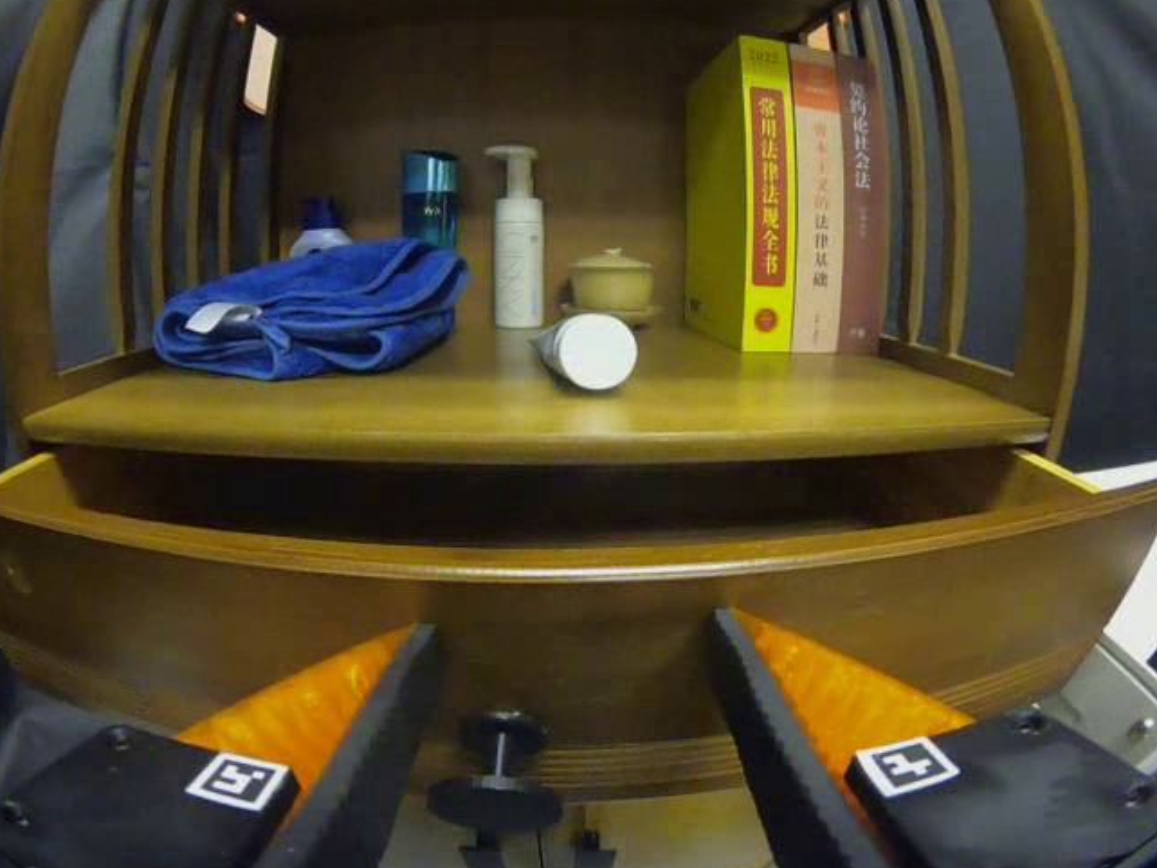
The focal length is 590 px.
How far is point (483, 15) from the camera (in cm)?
46.8
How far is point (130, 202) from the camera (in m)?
0.29
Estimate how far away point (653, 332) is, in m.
0.49
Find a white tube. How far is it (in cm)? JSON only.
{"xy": [588, 350], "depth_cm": 27.7}
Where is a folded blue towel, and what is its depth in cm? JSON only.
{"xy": [309, 310], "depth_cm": 30.8}
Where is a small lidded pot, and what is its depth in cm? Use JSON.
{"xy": [611, 281], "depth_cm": 48.5}
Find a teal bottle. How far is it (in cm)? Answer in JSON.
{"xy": [429, 197], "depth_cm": 48.5}
